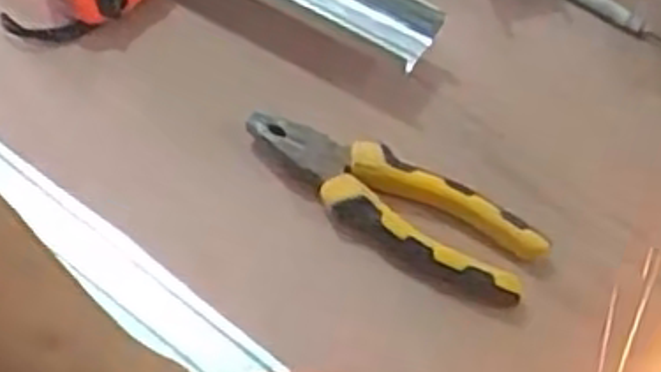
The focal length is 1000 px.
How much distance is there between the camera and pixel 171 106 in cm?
64.9

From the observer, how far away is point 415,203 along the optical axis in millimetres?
599

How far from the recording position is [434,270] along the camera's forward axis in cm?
58.9

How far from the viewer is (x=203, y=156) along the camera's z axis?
24.97 inches

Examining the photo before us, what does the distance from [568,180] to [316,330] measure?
18.5cm

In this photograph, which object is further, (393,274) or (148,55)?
(148,55)

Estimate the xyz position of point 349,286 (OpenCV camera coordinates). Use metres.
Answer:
(0.012, 0.060, 0.598)

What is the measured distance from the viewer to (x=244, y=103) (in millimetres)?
650

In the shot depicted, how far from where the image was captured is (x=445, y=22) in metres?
0.670

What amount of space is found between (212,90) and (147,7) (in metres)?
0.081

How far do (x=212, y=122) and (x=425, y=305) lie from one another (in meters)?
0.180

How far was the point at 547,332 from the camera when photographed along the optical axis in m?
0.564

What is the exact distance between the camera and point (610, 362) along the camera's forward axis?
21.22 inches

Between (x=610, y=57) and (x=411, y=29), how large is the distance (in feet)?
0.469

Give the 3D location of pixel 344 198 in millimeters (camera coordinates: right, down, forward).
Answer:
(9, 7, 597)

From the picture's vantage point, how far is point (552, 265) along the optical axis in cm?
58.8

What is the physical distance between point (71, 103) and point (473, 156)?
257 mm

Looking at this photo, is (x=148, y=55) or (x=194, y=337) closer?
(x=194, y=337)

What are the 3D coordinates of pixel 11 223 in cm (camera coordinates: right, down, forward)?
(-12.8, 1.5, 41.7)

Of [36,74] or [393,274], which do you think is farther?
[36,74]

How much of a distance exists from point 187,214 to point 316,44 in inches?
5.45
